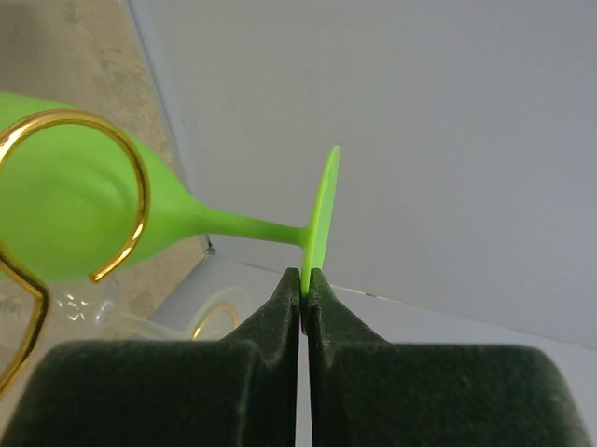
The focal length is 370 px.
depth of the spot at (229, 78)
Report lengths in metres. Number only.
0.468
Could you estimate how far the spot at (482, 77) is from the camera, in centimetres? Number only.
36.1
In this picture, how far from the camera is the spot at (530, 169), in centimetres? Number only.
39.4
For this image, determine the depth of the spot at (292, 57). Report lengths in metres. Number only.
0.420
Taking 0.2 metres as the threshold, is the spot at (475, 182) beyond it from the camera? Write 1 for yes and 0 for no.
1
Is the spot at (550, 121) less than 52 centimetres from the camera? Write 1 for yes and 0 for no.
1
